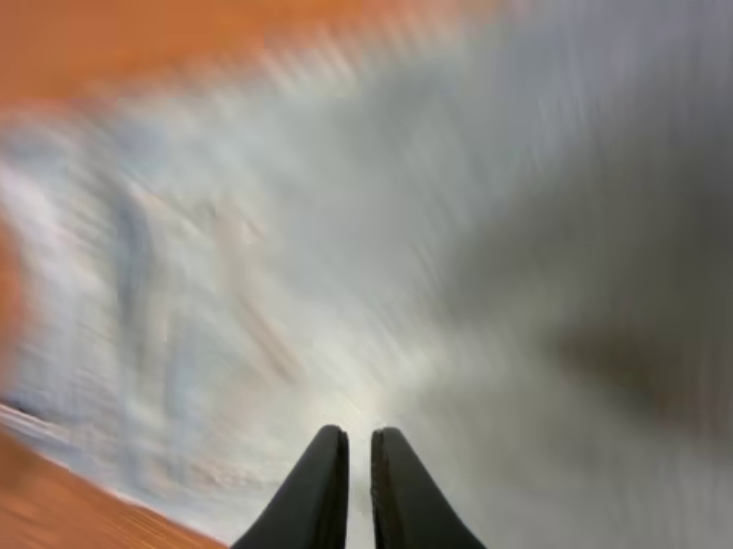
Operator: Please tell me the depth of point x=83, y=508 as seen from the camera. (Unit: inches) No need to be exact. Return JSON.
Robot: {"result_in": 12}
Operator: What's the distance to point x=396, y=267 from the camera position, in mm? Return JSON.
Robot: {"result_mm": 195}
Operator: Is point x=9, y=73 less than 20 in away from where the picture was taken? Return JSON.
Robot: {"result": true}
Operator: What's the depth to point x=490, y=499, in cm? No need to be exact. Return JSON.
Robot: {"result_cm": 18}
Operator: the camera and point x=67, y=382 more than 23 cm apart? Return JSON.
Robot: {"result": true}
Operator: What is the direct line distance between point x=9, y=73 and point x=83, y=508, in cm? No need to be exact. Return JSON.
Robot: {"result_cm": 30}
